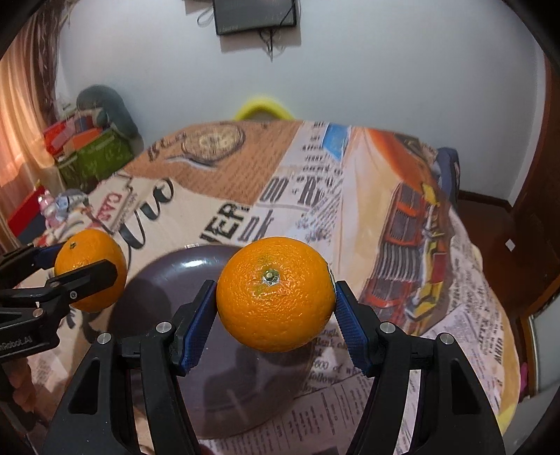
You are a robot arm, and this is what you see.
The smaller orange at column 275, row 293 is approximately 5.7 cm in width.
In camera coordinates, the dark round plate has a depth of 13.8 cm.
